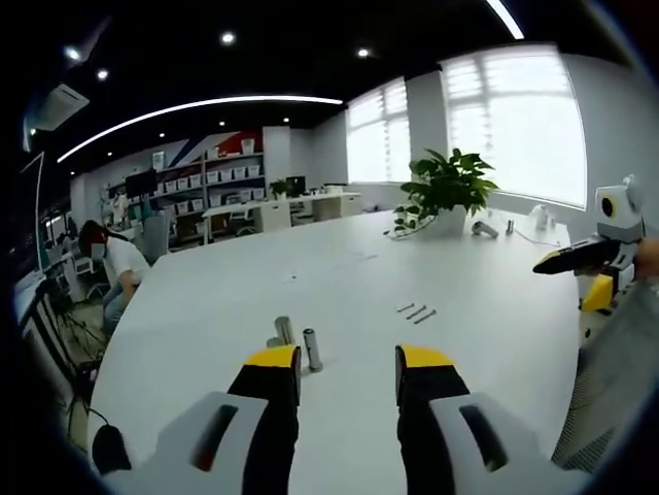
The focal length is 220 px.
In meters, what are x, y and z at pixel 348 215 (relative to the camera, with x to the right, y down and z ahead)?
(0.099, -0.604, 3.604)

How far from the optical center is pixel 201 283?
19.78 inches

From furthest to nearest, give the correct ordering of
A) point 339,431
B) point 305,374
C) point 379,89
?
point 379,89 → point 305,374 → point 339,431

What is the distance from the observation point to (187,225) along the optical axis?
4190mm

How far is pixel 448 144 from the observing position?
231.3cm

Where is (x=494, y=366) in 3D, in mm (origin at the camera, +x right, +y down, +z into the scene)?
(204, 154, 209)

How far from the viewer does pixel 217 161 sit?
4385 mm

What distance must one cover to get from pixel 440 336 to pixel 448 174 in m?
0.72

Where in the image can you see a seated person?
[116,270]

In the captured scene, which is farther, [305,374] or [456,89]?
[456,89]

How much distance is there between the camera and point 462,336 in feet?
0.92

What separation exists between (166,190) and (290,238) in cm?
502.6

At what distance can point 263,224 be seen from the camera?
2.95 m

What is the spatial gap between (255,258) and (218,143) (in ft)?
18.18

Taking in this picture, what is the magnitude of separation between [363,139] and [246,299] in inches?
165.74

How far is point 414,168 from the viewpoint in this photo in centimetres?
88.0

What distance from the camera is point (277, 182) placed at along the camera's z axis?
3.42 meters

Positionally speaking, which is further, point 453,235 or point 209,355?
point 453,235
